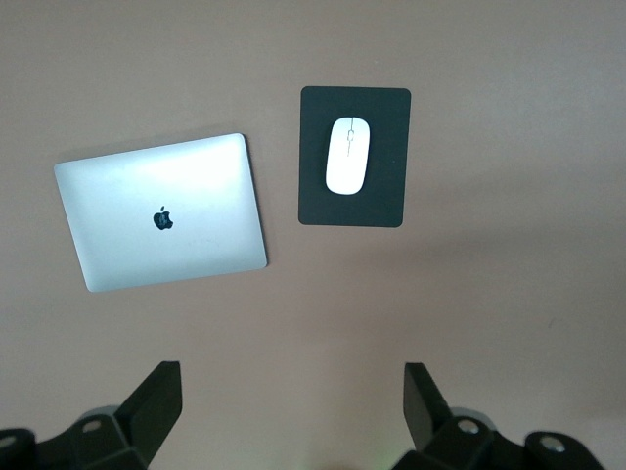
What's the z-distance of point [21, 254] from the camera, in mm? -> 622 millimetres
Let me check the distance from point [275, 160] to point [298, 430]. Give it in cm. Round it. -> 47 centimetres
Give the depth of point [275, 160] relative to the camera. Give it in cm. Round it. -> 59 centimetres
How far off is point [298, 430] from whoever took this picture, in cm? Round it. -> 68 centimetres
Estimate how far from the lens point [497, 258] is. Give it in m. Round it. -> 0.61 metres
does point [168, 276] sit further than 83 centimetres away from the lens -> no
